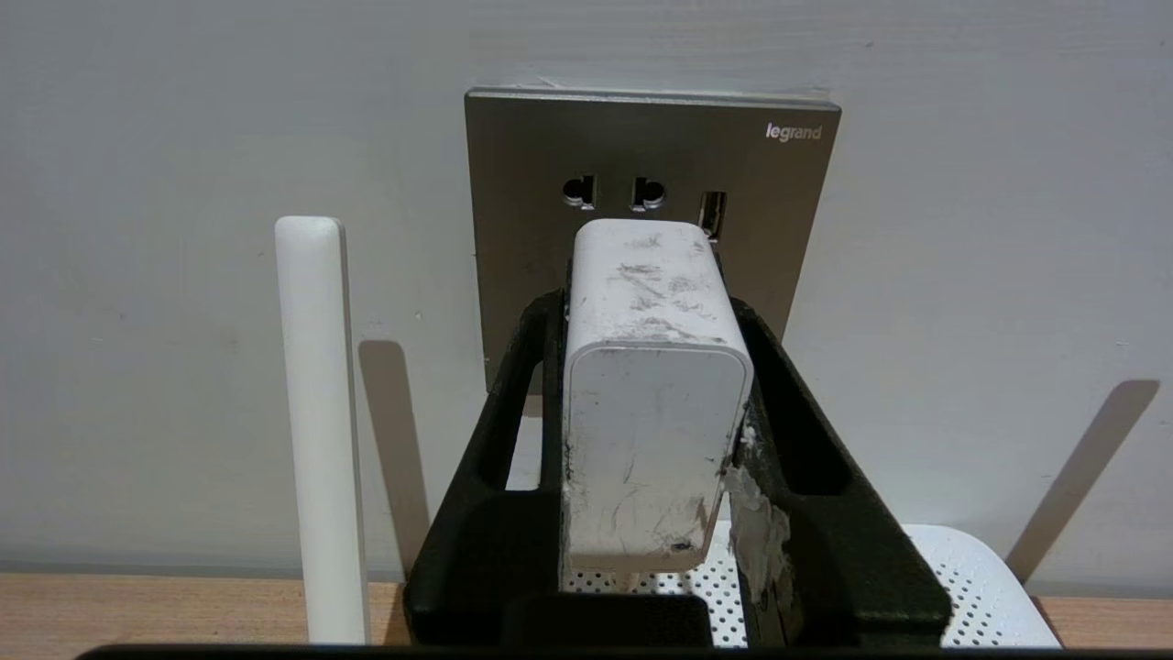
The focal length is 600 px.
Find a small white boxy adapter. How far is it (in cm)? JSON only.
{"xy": [652, 394], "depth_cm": 9.5}
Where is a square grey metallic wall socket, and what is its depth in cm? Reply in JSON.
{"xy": [641, 164], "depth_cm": 13.9}
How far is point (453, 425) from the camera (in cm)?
19.5
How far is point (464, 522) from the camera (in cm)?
7.7
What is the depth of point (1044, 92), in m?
0.139
